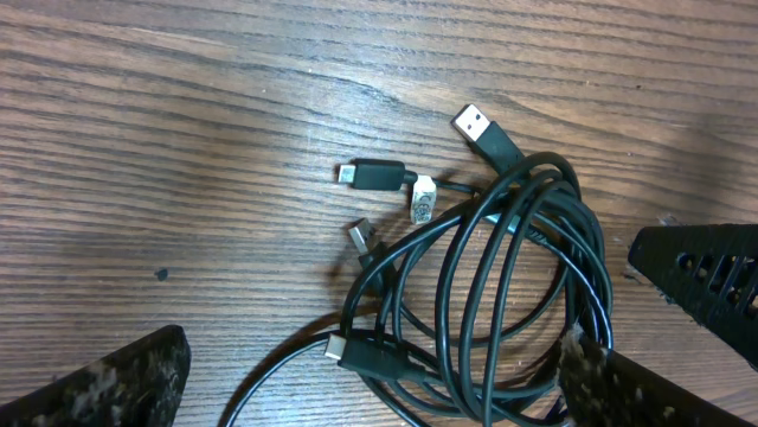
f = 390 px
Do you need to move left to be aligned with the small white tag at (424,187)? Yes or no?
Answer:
no
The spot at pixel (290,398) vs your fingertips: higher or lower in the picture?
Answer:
The spot at pixel (290,398) is lower in the picture.
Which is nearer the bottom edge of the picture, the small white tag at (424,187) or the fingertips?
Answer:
The fingertips are closer to the bottom edge than the small white tag at (424,187).
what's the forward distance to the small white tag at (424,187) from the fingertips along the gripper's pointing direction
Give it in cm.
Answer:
8.3 centimetres more.
